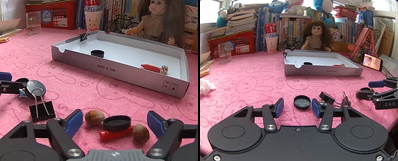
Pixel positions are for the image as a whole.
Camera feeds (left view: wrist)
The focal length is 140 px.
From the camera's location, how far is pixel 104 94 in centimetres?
22.6

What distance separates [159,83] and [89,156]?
20.5 centimetres

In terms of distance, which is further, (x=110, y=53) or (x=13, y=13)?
(x=13, y=13)

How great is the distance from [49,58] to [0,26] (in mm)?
472

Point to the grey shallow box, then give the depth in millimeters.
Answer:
(118,71), 257 millimeters

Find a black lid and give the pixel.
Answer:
(117, 123)

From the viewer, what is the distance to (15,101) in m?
0.199

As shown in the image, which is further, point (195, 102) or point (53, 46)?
point (53, 46)

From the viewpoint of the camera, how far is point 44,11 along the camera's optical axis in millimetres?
688

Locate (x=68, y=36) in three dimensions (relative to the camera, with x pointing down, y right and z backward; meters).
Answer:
(-0.177, -0.128, -0.546)

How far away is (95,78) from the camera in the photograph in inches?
10.50

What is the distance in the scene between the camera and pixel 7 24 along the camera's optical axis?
0.571 meters

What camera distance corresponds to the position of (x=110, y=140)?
0.153m

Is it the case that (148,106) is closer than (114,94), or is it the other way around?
(148,106)

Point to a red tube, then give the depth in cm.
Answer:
[116, 133], 15.2 cm

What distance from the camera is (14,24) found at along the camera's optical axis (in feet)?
2.010

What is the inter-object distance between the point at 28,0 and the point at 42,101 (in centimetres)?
82.4

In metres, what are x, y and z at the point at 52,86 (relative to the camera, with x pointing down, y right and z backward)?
(0.010, -0.083, -0.241)

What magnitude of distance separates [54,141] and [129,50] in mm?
383

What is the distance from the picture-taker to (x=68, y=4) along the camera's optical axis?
1.977 feet
